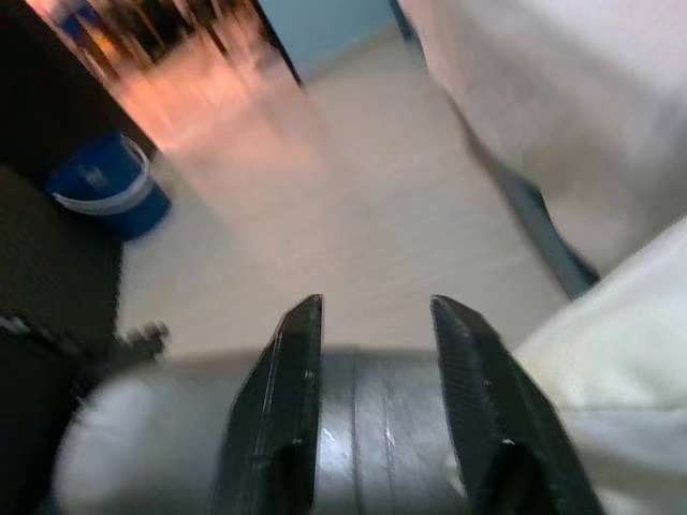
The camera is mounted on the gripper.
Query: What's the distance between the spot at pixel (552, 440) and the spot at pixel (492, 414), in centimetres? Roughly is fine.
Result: 1 cm.
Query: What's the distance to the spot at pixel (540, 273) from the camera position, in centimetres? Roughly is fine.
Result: 80 cm.
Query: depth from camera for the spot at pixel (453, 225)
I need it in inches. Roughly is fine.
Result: 36 in.
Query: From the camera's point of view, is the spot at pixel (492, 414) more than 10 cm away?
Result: No.
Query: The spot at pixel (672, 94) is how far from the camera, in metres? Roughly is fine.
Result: 0.24 m.
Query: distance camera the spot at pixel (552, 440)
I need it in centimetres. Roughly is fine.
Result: 7 cm.
